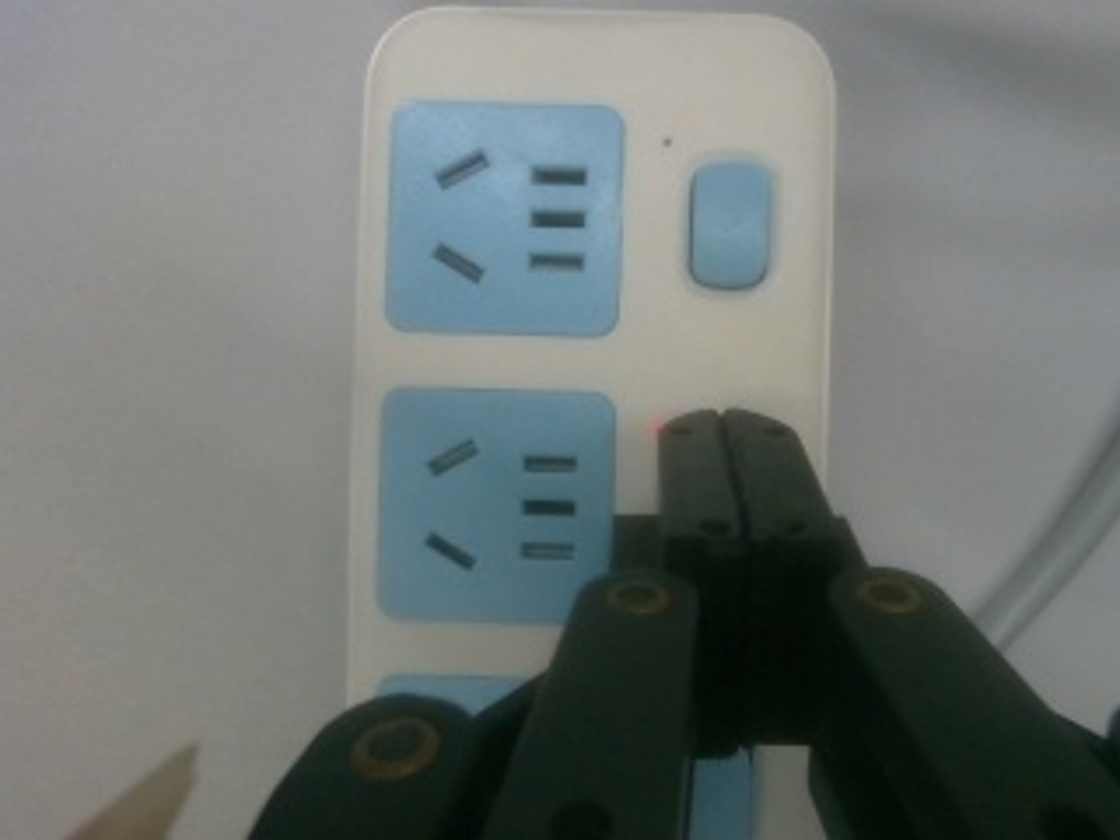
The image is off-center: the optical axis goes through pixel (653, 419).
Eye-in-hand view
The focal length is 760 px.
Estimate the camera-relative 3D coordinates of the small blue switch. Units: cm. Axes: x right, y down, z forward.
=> (1.2, -3.5, 11.1)
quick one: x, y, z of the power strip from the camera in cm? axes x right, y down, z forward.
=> (-0.8, -3.8, 11.2)
